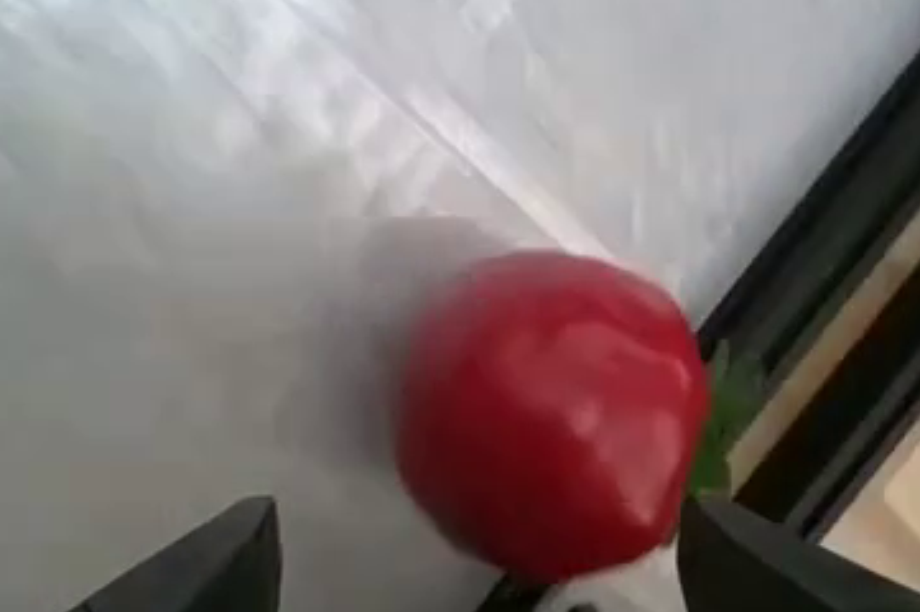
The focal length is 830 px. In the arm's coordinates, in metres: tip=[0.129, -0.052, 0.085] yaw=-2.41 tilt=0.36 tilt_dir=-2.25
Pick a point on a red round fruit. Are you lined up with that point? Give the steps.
Red round fruit: pixel (551, 411)
Spot straight below the gripper: (305, 363)
Offset right in the image ≈ 0.032 m
Offset up in the image ≈ 0.002 m
Image right, in the arm's axes = (cos(yaw), sin(yaw)) = (cos(-2.41), sin(-2.41)) = (-0.744, -0.668)
Image up, in the arm's axes = (-sin(yaw), cos(yaw)) = (0.668, -0.744)
Move = offset right × image right + offset up × image up = 0.032 × (-0.744, -0.668) + 0.002 × (0.668, -0.744) = (-0.022, -0.023) m
New position = tip + move = (0.129, -0.052) + (-0.022, -0.023) = (0.107, -0.075) m
Length of the move = √((-0.022)² + (-0.023)²) = 0.032 m
Lined up (within 0.02 m)? 0.032 ≥ 0.02, so no
